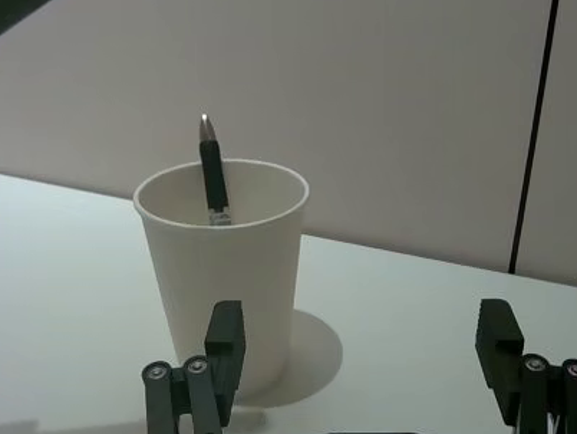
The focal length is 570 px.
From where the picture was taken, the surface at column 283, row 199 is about 32 centimeters away.
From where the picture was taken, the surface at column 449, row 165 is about 42 centimeters away.
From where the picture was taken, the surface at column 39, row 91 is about 55 centimeters away.
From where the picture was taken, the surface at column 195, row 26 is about 46 centimeters away.
